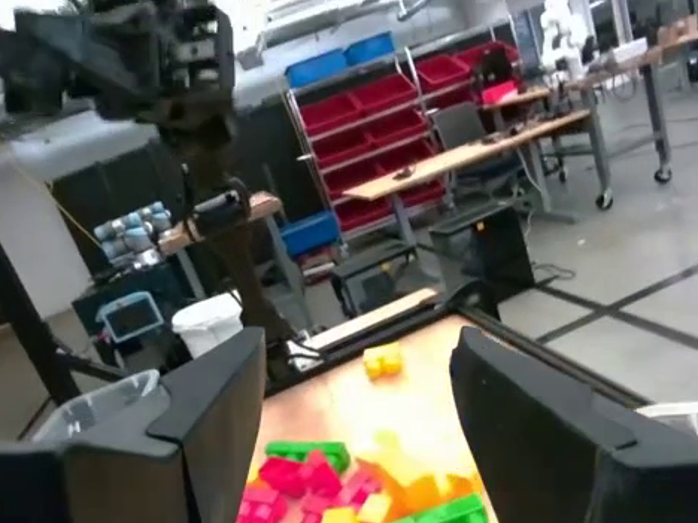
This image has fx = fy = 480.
Prompt: From where the camera stands, is the spot at (345, 423) or the spot at (169, 368) closer?
(1) the spot at (169, 368)
(2) the spot at (345, 423)
Response: 2

Prompt: From where the camera stands, is the spot at (352, 358) or the spot at (172, 322) closer?
(1) the spot at (172, 322)
(2) the spot at (352, 358)
Response: 2

Prompt: From where the camera stands, is the spot at (636, 178) or the spot at (688, 282) closer?
(1) the spot at (636, 178)
(2) the spot at (688, 282)
Response: 2

Prompt: What's the z-distance of the spot at (97, 55) from the camera?
(1) 0.54 m
(2) 1.05 m
(3) 2.05 m
(4) 0.28 m
Response: 4

